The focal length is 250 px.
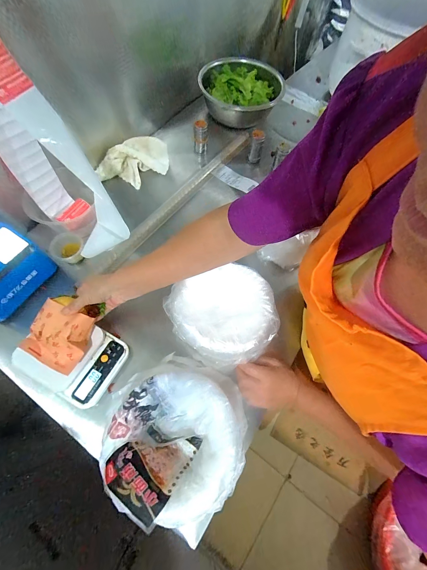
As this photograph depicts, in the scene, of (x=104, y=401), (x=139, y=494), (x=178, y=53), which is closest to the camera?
(x=139, y=494)

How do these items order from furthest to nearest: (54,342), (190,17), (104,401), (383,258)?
1. (190,17)
2. (104,401)
3. (54,342)
4. (383,258)

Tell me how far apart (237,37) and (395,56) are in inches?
42.73

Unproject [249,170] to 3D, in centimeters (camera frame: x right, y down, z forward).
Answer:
(11.1, -34.8, 74.8)

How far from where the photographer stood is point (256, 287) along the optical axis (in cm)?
46.7

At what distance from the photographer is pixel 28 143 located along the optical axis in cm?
49.4

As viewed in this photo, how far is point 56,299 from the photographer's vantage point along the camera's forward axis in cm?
46.2

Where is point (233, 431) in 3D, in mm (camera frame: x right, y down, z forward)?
(30, 213, 357)

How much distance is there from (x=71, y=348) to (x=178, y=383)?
0.21 m

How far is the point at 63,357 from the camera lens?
441 millimetres

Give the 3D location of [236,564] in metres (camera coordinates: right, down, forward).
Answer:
(0.088, 1.075, 0.951)

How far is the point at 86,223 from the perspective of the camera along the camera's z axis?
1.886 feet

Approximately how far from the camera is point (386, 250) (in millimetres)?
203

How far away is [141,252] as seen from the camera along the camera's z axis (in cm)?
63.4

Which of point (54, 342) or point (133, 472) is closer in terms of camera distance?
point (133, 472)

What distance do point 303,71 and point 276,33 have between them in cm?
26.4

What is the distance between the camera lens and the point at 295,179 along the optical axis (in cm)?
25.9

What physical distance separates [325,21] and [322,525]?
2461 mm

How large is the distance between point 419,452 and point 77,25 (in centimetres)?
85.8

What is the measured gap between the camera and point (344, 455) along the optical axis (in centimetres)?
109.5

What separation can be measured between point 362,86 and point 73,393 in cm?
58.5

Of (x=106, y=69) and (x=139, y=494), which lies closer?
(x=139, y=494)
